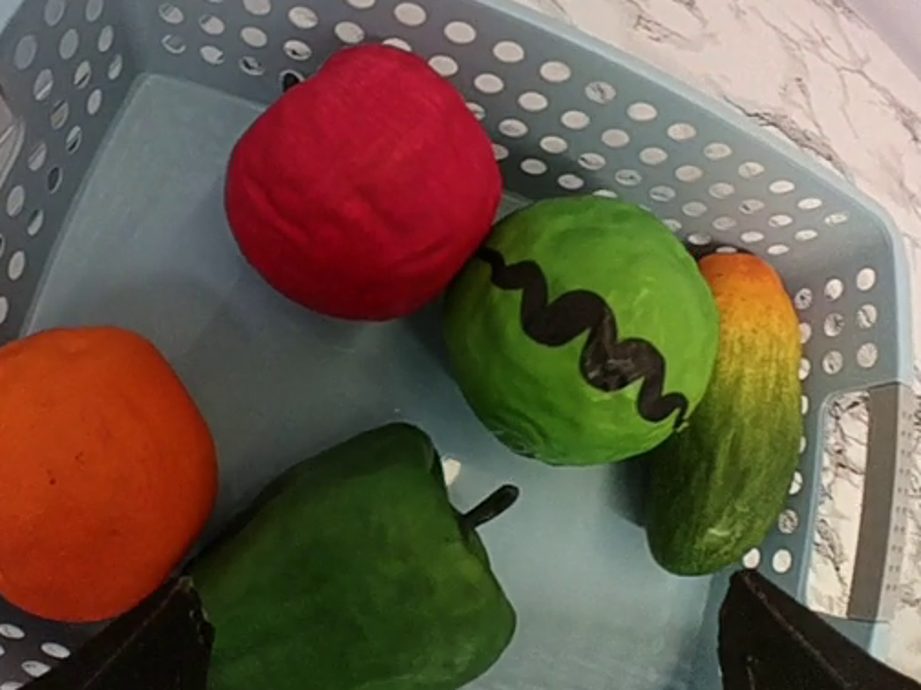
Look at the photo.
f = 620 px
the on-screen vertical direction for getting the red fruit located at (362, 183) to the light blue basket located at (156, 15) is up
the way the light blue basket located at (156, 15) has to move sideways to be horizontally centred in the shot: right.
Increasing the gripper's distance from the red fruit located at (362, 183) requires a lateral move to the right.
